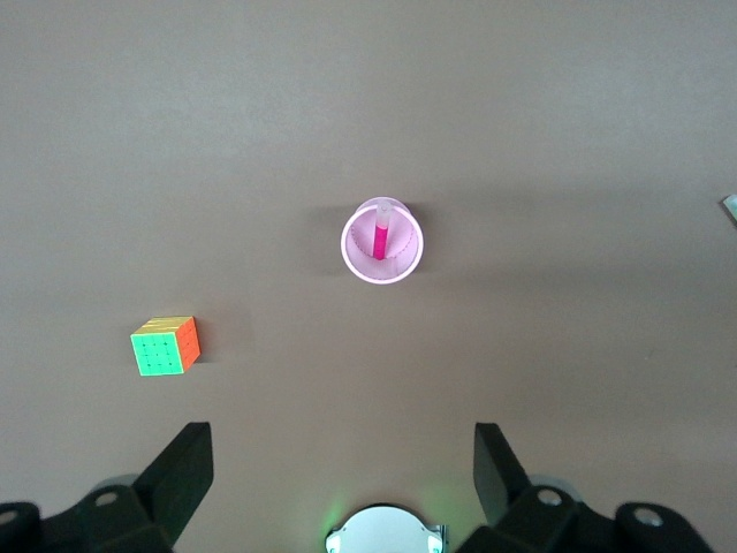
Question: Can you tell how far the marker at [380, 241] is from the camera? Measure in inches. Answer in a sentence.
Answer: The camera is 21.3 inches from the marker at [380, 241].

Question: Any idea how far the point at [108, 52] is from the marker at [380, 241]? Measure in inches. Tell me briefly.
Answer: About 15.6 inches, straight-line.

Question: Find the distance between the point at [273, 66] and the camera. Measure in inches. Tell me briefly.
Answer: Somewhere near 20.9 inches.

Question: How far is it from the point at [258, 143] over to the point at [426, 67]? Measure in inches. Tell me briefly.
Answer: Close to 8.8 inches.

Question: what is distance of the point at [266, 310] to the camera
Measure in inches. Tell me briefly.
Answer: Close to 24.5 inches.

